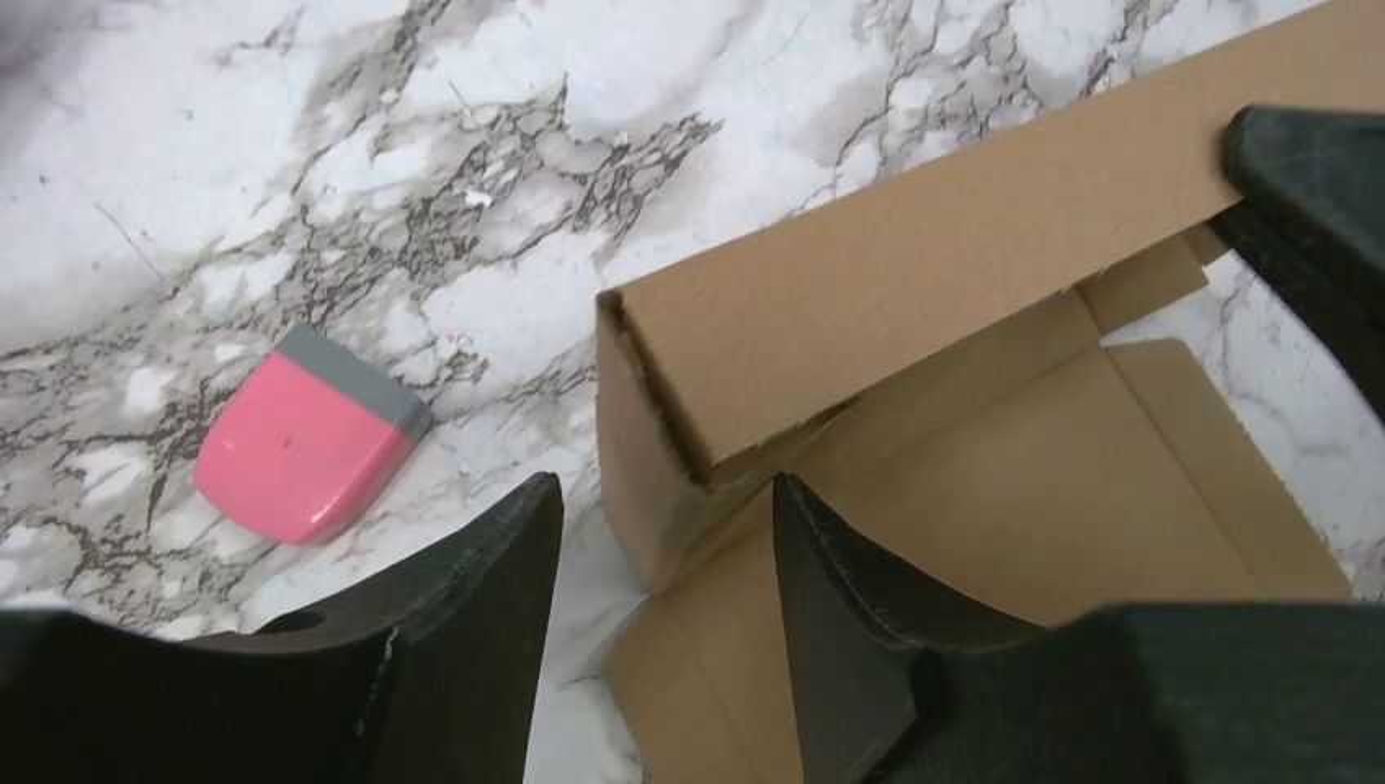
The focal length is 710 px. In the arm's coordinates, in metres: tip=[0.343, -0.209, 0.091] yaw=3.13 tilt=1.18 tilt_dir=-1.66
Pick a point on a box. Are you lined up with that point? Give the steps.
Box: pixel (863, 350)
Going straight down, the gripper lands at: (664, 489)
Gap right in the image ≈ 0.020 m
Gap up in the image ≈ 0.010 m
Image right, in the arm's axes = (cos(yaw), sin(yaw)) = (cos(3.13), sin(3.13)) = (-1.000, 0.012)
Image up, in the arm's axes = (-sin(yaw), cos(yaw)) = (-0.012, -1.000)
Move = gap right · image right + gap up · image up = 0.020 · (-1.000, 0.012) + 0.010 · (-0.012, -1.000) = (-0.020, -0.010) m
New position = tip + move = (0.343, -0.209) + (-0.020, -0.010) = (0.323, -0.219) m
Distance to move = √((-0.020)² + (-0.010)²) = 0.022 m
Lined up (within 0.02 m)? 0.022 ≥ 0.02, so no
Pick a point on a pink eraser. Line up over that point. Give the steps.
Pink eraser: pixel (314, 433)
Going straight down, the gripper lands at: (664, 489)
Gap right in the image ≈ -0.087 m
Gap up in the image ≈ 0.021 m
Image right, in the arm's axes = (cos(yaw), sin(yaw)) = (cos(3.13), sin(3.13)) = (-1.000, 0.012)
Image up, in the arm's axes = (-sin(yaw), cos(yaw)) = (-0.012, -1.000)
Move = gap right · image right + gap up · image up = -0.087 · (-1.000, 0.012) + 0.021 · (-0.012, -1.000) = (0.087, -0.022) m
New position = tip + move = (0.343, -0.209) + (0.087, -0.022) = (0.430, -0.231) m
Distance to move = √(0.087² + (-0.022)²) = 0.090 m
Lined up before moving (within 0.02 m)? 0.090 ≥ 0.02, so no
